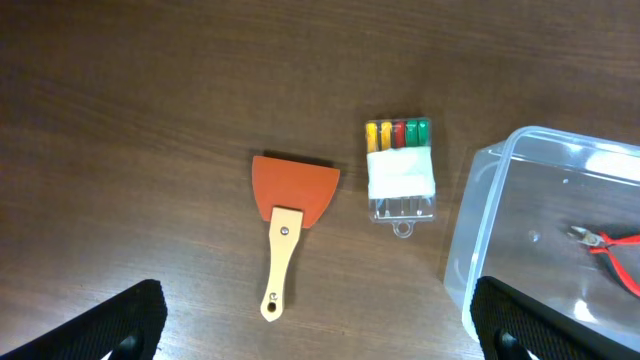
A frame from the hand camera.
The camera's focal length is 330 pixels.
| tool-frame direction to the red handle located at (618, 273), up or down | Down |
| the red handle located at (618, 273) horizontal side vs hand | Right |
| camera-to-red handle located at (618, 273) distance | 350 mm |
